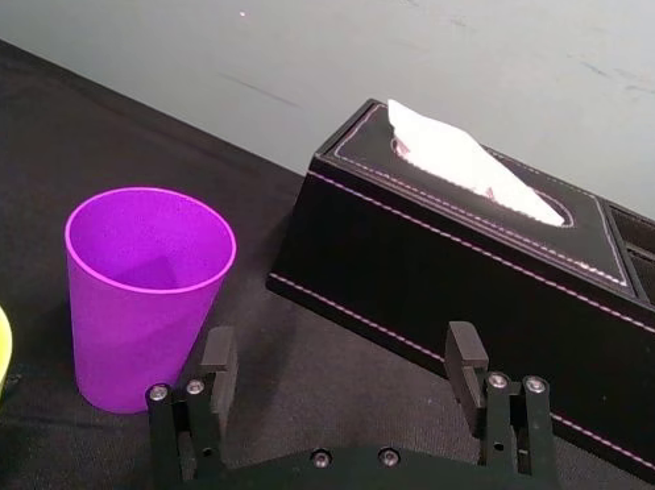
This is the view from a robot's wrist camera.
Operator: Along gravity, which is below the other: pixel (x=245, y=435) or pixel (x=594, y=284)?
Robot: It's pixel (x=245, y=435).
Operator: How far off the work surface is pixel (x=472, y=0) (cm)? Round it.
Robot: Its height is 16cm.
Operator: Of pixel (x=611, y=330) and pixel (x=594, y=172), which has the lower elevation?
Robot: Pixel (x=594, y=172) is lower.
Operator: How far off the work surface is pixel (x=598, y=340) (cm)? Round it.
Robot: Its height is 7cm.
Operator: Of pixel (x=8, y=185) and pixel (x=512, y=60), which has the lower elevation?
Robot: Pixel (x=8, y=185) is lower.
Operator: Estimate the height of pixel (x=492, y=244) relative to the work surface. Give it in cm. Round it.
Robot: It's 9cm up.
